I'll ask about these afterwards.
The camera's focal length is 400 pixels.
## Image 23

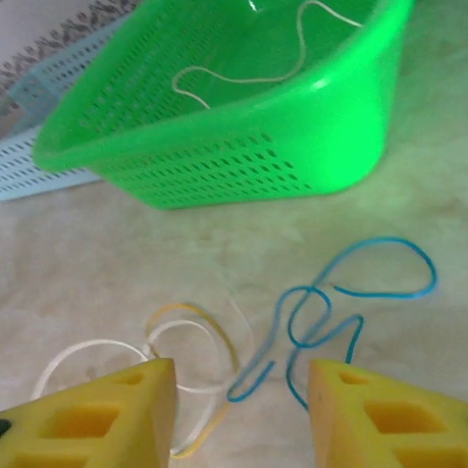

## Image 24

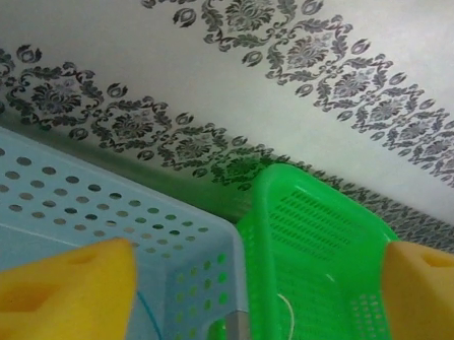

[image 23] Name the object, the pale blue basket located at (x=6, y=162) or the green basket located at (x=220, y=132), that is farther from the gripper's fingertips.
the pale blue basket
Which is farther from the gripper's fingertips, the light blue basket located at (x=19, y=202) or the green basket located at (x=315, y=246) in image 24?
the green basket
